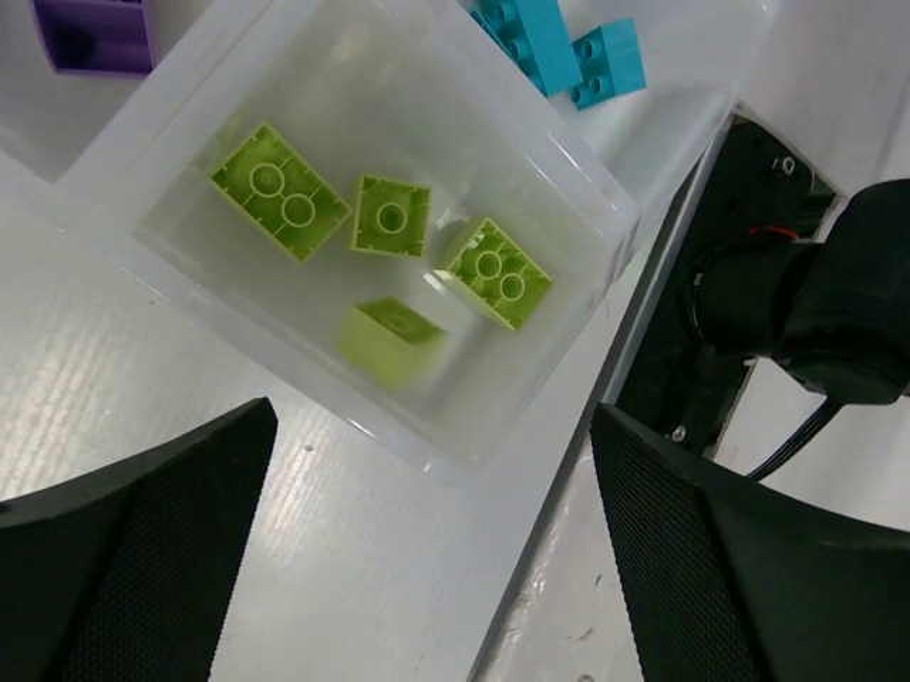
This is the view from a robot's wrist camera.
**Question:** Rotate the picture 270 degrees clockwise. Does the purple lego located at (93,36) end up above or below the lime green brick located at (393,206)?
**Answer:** below

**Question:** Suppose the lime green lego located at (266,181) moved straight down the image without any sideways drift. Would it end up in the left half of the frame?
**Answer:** yes

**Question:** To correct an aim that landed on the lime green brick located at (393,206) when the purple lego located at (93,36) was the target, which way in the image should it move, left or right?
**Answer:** left

